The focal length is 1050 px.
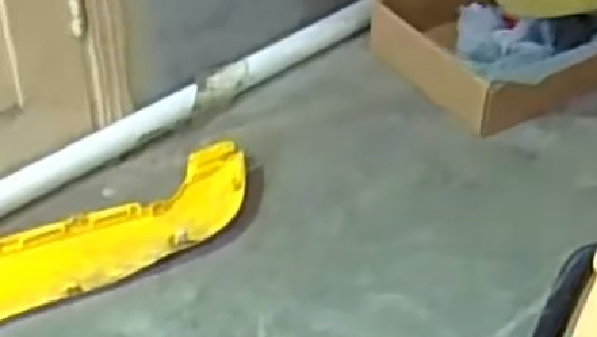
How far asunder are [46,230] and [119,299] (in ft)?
0.413

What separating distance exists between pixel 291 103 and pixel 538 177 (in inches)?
12.94

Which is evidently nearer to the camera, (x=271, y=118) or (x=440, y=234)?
(x=440, y=234)

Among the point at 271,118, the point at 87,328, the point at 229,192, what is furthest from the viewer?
the point at 271,118

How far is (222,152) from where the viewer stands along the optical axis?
4.203 feet

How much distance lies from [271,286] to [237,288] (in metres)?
0.038

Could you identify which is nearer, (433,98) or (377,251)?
(377,251)

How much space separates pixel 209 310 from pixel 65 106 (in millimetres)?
324

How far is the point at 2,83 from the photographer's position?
1190 millimetres

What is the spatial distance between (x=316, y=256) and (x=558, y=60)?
425 millimetres

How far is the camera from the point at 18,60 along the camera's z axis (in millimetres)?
1196

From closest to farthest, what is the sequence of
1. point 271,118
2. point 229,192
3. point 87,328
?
point 87,328, point 229,192, point 271,118

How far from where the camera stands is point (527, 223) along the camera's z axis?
1.199 meters

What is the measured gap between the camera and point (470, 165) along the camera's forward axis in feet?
4.232

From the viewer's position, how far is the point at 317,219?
4.046 feet

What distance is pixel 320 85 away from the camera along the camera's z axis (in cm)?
140.6

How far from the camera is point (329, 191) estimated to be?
4.164 feet

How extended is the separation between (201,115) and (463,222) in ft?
1.217

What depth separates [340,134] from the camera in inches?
52.74

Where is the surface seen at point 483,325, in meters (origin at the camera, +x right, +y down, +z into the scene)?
(0.191, 0.162, 1.077)

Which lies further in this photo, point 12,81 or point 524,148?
point 524,148

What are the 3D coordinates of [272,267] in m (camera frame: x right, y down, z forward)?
(-0.029, 0.110, 1.174)

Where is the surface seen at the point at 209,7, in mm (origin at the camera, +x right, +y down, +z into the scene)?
(-114, -206, 1360)
